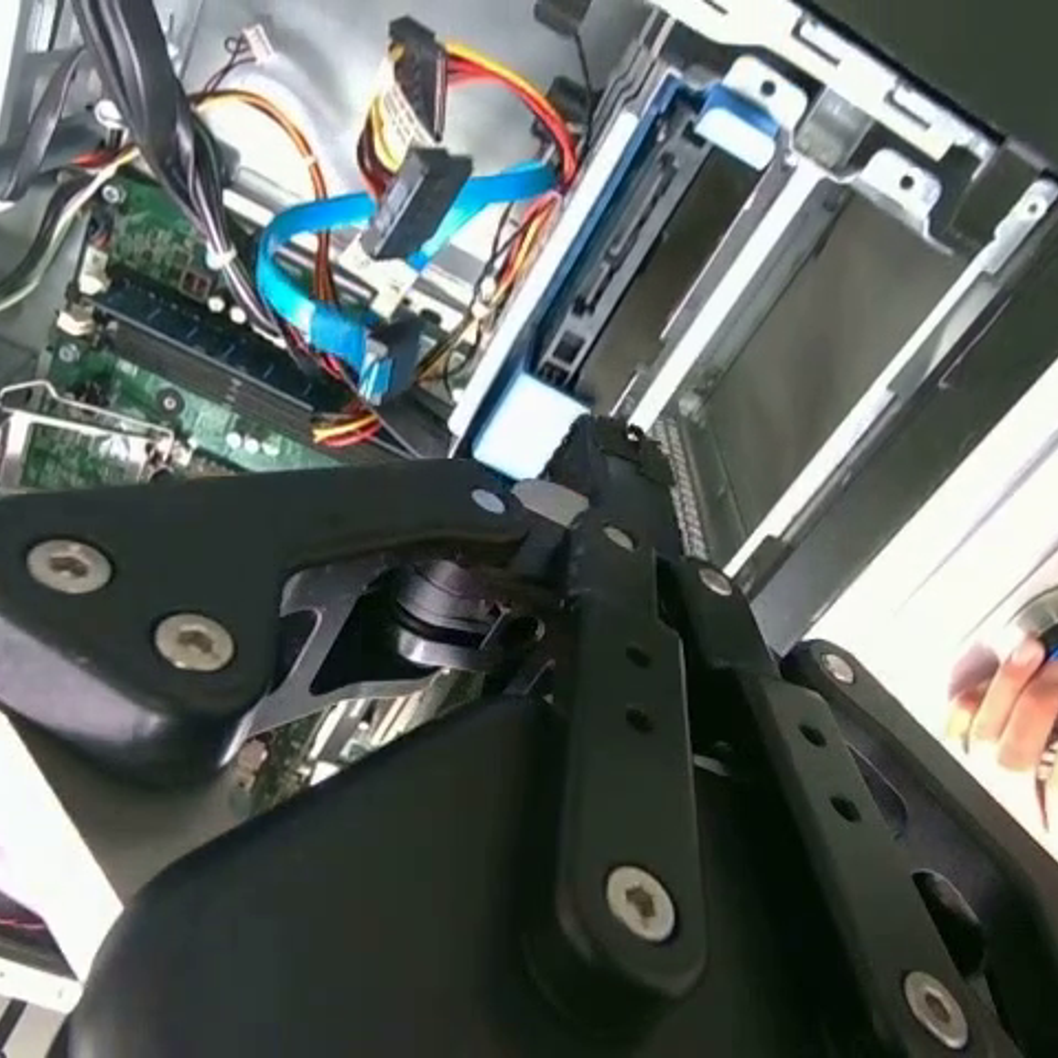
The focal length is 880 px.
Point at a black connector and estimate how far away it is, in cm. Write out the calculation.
Position in the image: (430, 177)
Edges: (381, 258), (445, 153)
Apparent span = sqrt((445 - 381)**2 + (258 - 153)**2) = 123 px
True span ~ 2.4 cm
Distance from the camera = focal length * true span / apparent span = 880 * 2.4 / 123 = 17.2 cm
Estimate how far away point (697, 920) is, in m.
0.064
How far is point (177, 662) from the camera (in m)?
0.069
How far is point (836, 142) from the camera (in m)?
0.187
